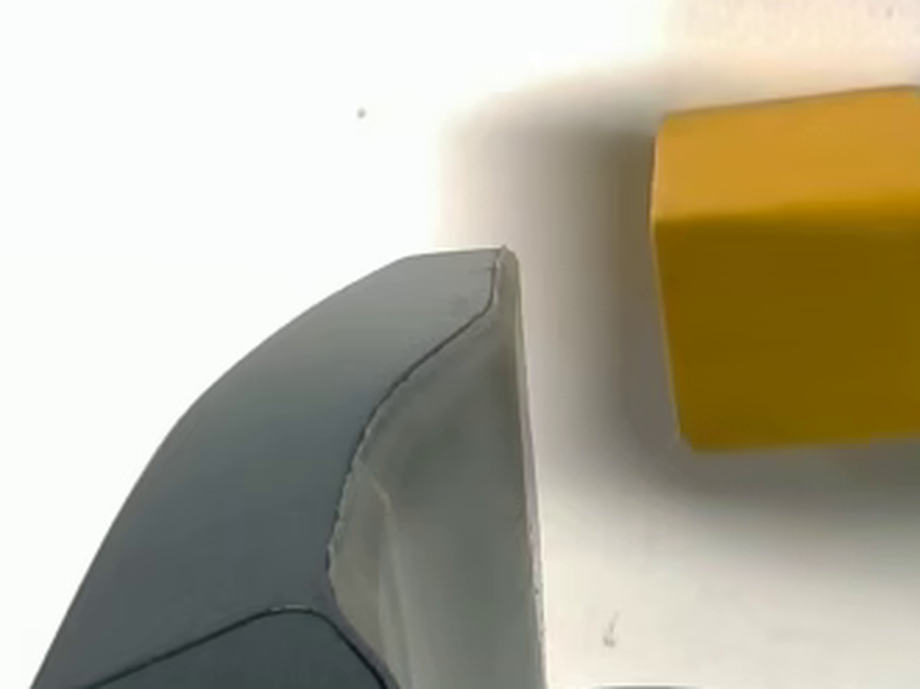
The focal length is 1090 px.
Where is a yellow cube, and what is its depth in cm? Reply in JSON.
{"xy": [807, 218], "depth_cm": 14.3}
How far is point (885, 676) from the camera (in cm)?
24.3
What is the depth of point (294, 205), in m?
0.197
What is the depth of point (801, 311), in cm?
15.0
